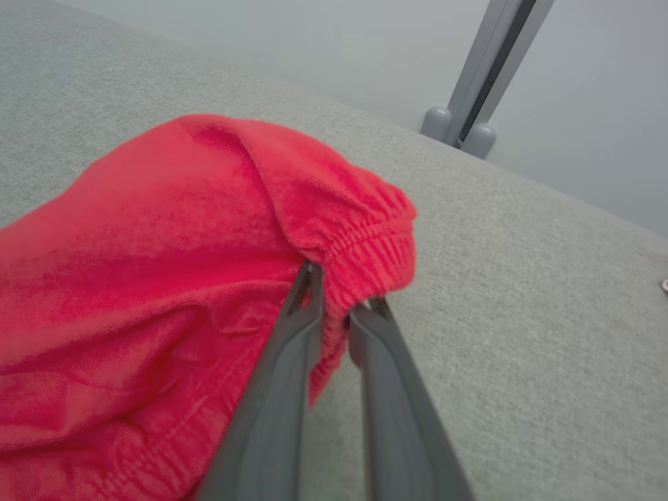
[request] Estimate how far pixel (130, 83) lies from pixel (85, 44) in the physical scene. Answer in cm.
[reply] 8.6 centimetres
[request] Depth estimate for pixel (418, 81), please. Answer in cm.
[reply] 49.0 centimetres
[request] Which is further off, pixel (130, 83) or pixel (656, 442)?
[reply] Pixel (130, 83)
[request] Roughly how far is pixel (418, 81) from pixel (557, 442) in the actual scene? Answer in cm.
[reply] 48.5 centimetres
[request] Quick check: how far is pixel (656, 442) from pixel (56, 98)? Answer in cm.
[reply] 38.3 centimetres
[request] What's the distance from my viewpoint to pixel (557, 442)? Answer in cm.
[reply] 13.2 centimetres
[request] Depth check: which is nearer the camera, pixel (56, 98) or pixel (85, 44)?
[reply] Pixel (56, 98)
